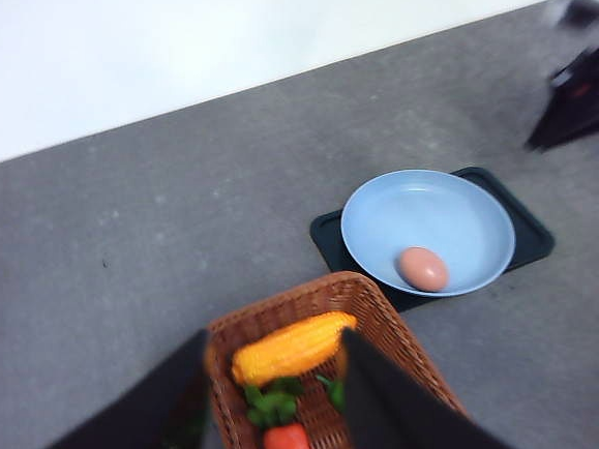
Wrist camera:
1. As the camera sees it, on which side, right or left, is the green pepper at (x=333, y=387) free to be touched without a sideways swipe also catching the egg at (x=423, y=268)?
left
2. Claim one: the plate at (x=435, y=211) is longer than the egg at (x=423, y=268). Claim two: the plate at (x=435, y=211) is shorter than the egg at (x=423, y=268). Which one can be accepted, claim two or claim one?
claim one
3. Scrolling through this picture from its upper end, which of the green pepper at (x=333, y=387) or the egg at (x=423, y=268) do you come across first?
the egg
4. After setting the jaws for the plate at (x=435, y=211) and then reaching for the egg at (x=423, y=268), is the jaw gap too wide or too narrow?
too wide
5. If the camera swivels sideways, in which direction, left or right, is the egg at (x=423, y=268) lost before it is ever centred?
left
